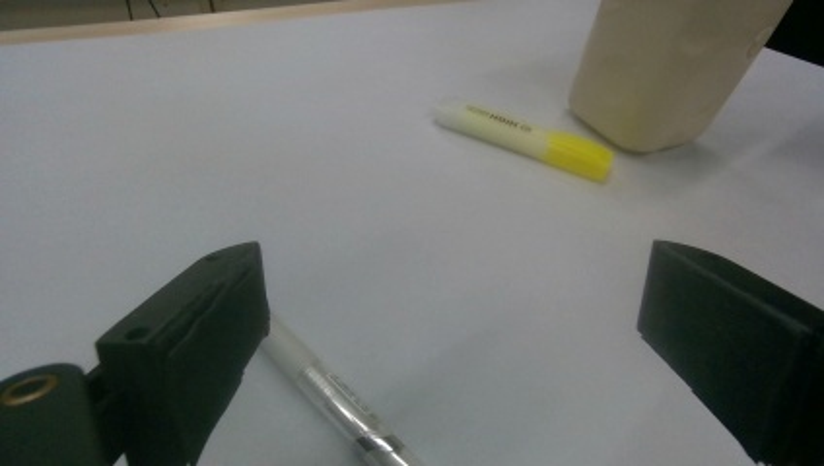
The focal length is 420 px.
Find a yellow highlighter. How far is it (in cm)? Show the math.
Position in the image: (568, 150)
Endpoints: (439, 105), (609, 166)
Span in pixels = sqrt((609 - 439)**2 + (166 - 105)**2) = 181 px
Actual span ~ 11.7 cm
Distance from the camera = focal length * actual span / span in pixels = 420 * 11.7 / 181 = 27.1 cm
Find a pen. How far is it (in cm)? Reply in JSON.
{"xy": [352, 422], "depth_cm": 14.7}
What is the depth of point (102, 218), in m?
0.20
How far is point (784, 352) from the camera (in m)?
0.06
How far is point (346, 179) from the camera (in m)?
0.24
